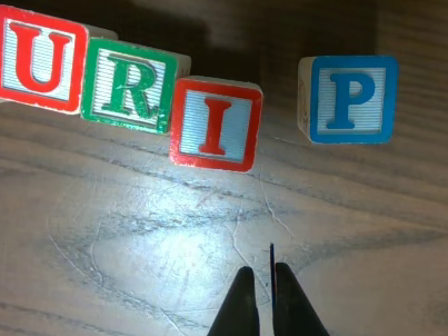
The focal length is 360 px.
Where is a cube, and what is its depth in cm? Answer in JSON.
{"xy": [133, 71], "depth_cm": 12.0}
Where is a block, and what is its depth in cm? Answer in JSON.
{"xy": [218, 102], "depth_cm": 12.3}
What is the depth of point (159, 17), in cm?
14.3
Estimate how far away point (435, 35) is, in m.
0.147
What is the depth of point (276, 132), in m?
0.157
